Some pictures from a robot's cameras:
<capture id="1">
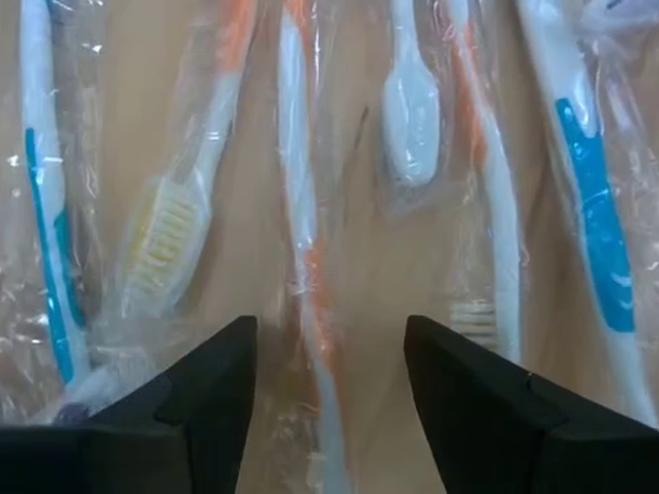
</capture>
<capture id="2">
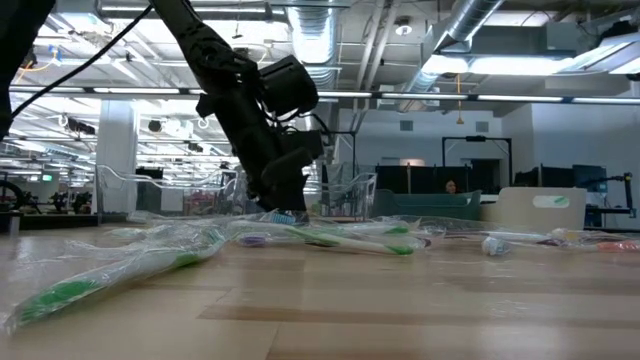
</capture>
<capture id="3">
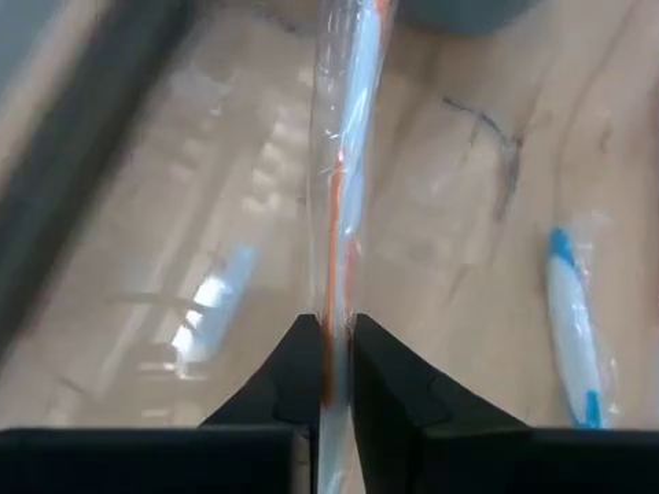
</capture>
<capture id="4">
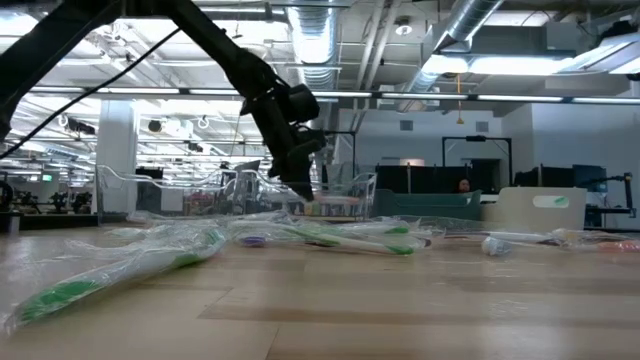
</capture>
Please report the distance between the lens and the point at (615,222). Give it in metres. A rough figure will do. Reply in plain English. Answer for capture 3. Around 0.19 m.
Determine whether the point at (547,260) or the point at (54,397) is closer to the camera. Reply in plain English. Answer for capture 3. It's the point at (54,397).
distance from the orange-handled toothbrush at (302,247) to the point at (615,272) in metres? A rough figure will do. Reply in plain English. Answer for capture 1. Around 0.08 m.
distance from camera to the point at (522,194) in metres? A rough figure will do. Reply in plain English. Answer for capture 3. The camera is 0.19 m from the point at (522,194).
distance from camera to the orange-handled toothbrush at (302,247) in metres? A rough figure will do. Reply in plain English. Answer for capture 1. The camera is 0.12 m from the orange-handled toothbrush at (302,247).
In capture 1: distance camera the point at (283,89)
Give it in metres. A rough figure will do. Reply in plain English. I'd say 0.12 m.
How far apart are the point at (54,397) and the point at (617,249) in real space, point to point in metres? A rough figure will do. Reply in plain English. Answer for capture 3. Just about 0.22 m.
